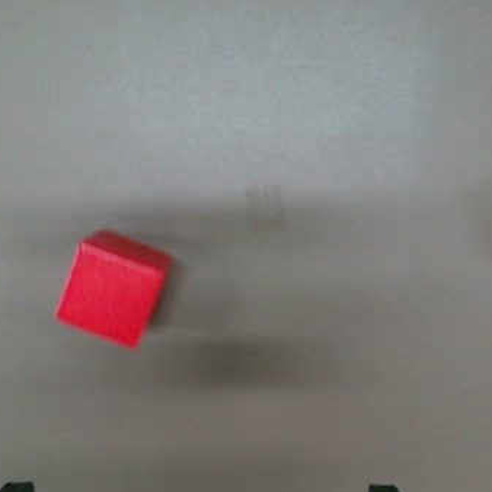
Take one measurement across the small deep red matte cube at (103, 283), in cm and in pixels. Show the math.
True span ≈ 5.0 cm
Edge pixels: (70, 271), (155, 303)
Apparent span = √((155 − 70)² + (303 − 271)²) = 91 px
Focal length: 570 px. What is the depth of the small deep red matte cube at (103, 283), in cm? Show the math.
Depth = focal length × true span / apparent span = 570 × 5.0 / 91 = 31.3 cm
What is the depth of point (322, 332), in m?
0.370
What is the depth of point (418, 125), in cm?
34.2
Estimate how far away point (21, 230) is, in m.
0.355
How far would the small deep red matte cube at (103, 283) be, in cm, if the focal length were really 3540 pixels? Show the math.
Depth = focal length × true span / apparent span = 3540 × 5.0 / 91 = 194.5 cm
